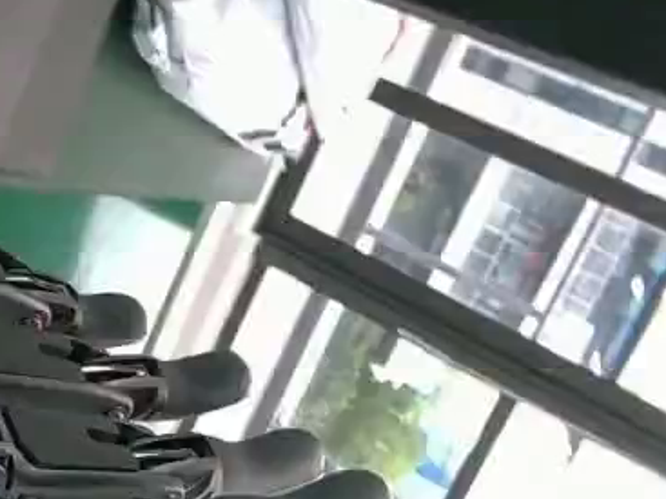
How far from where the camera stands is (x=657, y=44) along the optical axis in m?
0.28

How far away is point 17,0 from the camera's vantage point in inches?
12.81

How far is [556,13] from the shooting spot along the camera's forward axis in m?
0.29

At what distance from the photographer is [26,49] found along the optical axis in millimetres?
345

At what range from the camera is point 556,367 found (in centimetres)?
299.6

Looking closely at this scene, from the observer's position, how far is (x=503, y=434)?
9.980 feet

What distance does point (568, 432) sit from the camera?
2.98 metres

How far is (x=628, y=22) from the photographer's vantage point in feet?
0.94

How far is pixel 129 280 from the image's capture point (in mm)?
711
